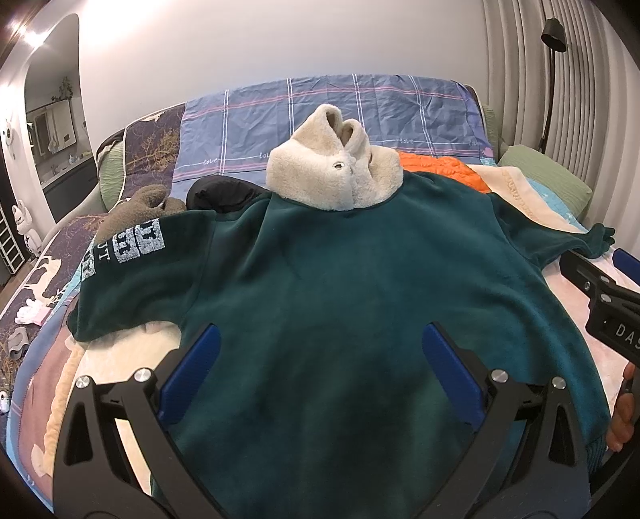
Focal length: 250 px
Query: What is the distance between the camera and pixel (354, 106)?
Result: Its depth is about 37.5in.
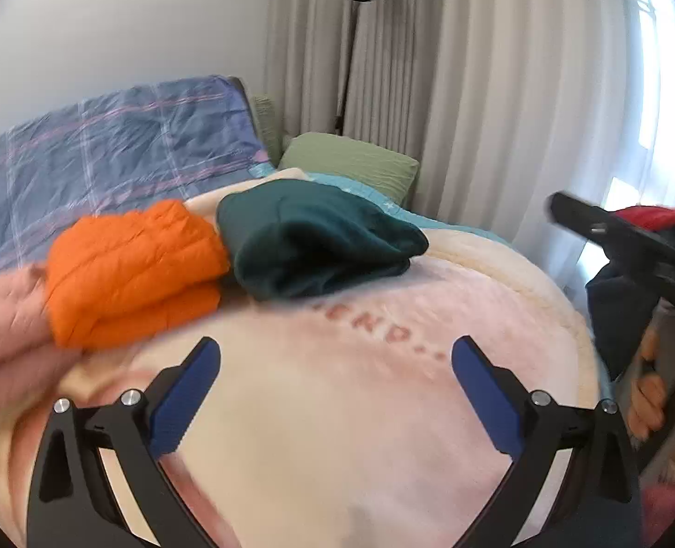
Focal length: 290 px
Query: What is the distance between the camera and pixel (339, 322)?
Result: Its depth is about 11.1in.
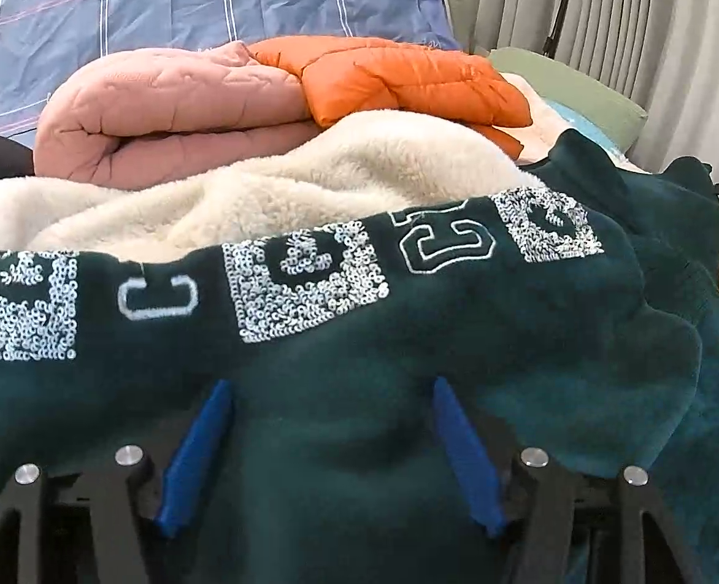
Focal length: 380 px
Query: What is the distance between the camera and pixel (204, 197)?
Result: Its depth is about 5.9in.
